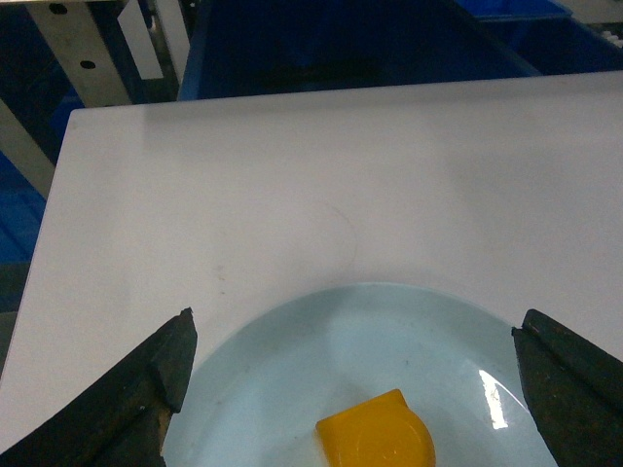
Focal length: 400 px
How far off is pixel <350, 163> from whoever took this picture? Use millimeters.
244 millimeters
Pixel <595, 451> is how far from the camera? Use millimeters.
78 millimeters
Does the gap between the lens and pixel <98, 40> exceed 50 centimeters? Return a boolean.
false
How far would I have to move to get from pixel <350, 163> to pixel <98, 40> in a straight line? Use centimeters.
26.7 centimeters
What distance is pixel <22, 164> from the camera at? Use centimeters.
42.0 centimeters
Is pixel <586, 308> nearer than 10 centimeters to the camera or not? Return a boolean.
false
